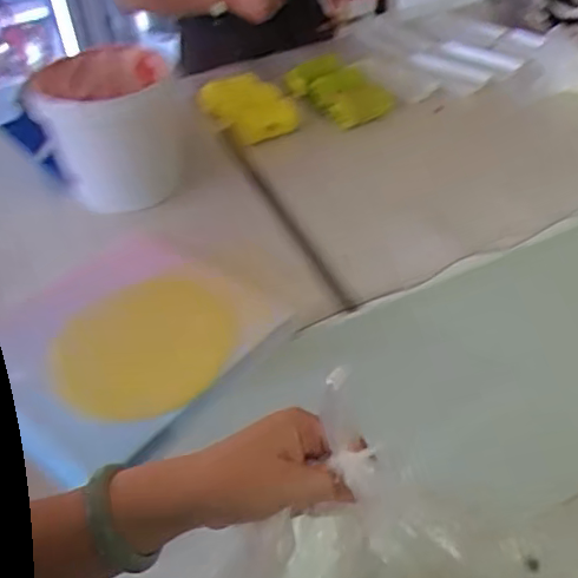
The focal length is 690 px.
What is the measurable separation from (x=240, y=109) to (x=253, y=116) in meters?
0.064

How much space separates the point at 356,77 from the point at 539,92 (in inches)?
13.70

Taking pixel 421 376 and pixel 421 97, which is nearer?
pixel 421 376

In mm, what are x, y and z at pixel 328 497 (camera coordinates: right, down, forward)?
(24, 127, 419)

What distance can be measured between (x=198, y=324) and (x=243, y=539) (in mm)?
431

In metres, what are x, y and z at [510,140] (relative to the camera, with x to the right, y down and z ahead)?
(0.417, -0.279, 1.286)

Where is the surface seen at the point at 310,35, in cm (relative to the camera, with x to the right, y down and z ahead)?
(5.0, -57.8, 157.2)

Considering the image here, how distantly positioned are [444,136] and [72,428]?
0.898 meters

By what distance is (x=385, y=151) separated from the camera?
132.2 cm

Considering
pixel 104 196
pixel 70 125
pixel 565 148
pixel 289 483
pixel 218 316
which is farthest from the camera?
pixel 565 148

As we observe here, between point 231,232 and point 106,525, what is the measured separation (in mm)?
695

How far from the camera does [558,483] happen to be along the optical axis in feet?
5.220

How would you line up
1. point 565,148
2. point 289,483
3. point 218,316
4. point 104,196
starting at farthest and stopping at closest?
point 565,148, point 104,196, point 218,316, point 289,483

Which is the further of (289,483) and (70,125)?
(70,125)

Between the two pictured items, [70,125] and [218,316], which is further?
[70,125]

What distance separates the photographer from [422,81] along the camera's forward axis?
1334 millimetres

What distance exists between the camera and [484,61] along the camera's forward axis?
54.85 inches

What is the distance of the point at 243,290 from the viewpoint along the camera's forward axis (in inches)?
34.73

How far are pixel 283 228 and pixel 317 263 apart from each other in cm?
9.7

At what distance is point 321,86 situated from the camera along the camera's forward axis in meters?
1.275

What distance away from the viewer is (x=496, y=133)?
129.5 cm

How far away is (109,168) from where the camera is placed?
101.7cm

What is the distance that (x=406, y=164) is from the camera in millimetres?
1335
